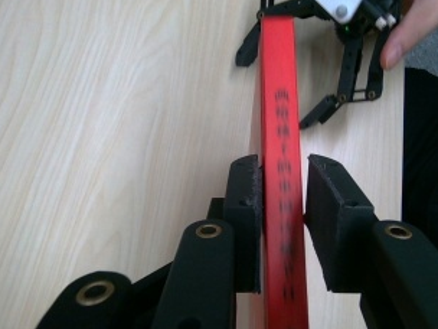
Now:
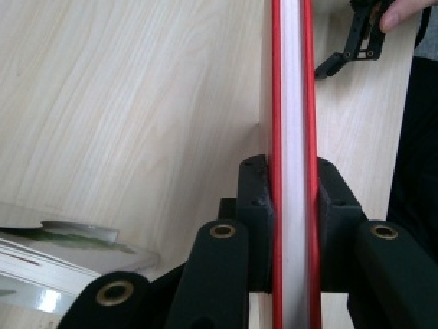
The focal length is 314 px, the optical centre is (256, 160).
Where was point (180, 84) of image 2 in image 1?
[130, 135]
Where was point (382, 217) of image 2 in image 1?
hidden
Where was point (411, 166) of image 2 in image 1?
[414, 196]
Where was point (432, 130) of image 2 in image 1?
[432, 151]
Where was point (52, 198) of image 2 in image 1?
out of view
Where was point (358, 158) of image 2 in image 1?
hidden
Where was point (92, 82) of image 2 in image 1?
[16, 144]
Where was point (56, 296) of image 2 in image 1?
out of view
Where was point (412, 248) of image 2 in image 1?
on the gripper
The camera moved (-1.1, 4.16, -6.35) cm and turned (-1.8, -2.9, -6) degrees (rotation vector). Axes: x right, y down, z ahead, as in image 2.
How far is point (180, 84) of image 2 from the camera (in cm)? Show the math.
Match in image 1: (130, 135)
Lens distortion: small
Corrected for the turn = (130, 135) rotated by (1.8, 2.9, 6) degrees = (151, 114)
Parallax in y = 114 - 84 = 30 px
Pixels from centre = 114 - 160 = -46 px
Depth = (focal length * move down - pixels from centre * move ahead) / parallax = (314 * 4.16 - (-46) * (-6.35)) / 30 = (1306.24 - 292.1) / 30 = 1014.14 / 30 = 33.8 cm
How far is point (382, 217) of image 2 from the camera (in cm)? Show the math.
Match in image 1: hidden, so can't triangulate
Depth by eye ~ 31.9 cm
